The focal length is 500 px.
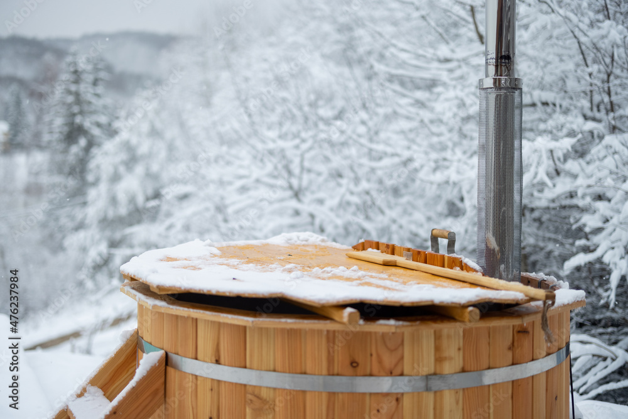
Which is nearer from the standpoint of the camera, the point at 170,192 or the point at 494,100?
the point at 494,100

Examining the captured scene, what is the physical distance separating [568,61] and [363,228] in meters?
2.74

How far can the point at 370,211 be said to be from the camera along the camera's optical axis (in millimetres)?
6160

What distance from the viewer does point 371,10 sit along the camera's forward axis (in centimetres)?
627

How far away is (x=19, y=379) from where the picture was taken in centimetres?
467

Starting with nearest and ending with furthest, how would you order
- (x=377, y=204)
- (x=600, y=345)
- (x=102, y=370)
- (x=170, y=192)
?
1. (x=102, y=370)
2. (x=600, y=345)
3. (x=377, y=204)
4. (x=170, y=192)

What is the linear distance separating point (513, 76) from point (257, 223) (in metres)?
4.54

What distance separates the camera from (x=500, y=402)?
188 centimetres

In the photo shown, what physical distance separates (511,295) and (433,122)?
434 centimetres

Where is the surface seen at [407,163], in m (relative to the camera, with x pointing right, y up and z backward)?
(1.06, 0.53, -5.69)

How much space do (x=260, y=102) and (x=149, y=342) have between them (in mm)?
5317

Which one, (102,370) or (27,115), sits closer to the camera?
(102,370)

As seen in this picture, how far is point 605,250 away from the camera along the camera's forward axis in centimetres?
394

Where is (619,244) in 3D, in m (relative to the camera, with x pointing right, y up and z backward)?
(2.39, -0.27, -3.93)

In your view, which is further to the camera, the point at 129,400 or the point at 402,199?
the point at 402,199

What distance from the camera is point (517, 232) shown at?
2604mm

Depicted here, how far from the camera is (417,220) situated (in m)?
5.83

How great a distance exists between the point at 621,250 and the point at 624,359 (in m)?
0.95

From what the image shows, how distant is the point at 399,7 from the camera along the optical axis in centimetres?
611

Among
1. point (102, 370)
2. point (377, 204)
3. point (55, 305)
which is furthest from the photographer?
point (55, 305)

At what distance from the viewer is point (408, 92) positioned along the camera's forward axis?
5.79 metres

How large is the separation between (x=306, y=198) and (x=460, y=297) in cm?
479

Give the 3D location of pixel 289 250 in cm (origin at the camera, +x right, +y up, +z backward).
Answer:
(-16, -26, -315)
